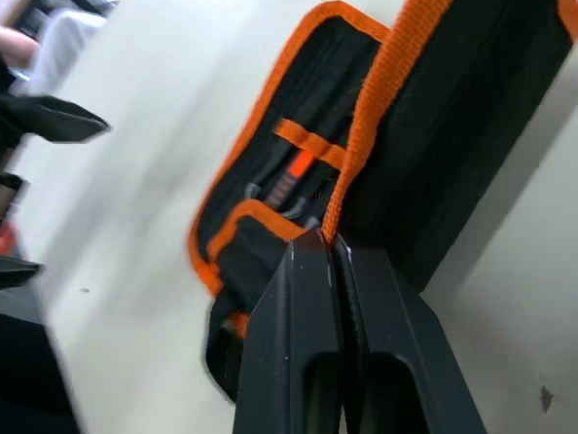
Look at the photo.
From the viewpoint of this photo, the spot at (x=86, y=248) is 0.299 metres away.
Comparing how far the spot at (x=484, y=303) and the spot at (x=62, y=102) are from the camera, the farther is the spot at (x=62, y=102).
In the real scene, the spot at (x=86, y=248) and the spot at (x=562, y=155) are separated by 0.308 metres, point to point.
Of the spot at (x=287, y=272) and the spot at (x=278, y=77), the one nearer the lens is the spot at (x=287, y=272).
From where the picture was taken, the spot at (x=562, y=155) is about 0.116 metres away.
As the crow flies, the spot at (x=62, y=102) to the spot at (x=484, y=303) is 0.262 metres.
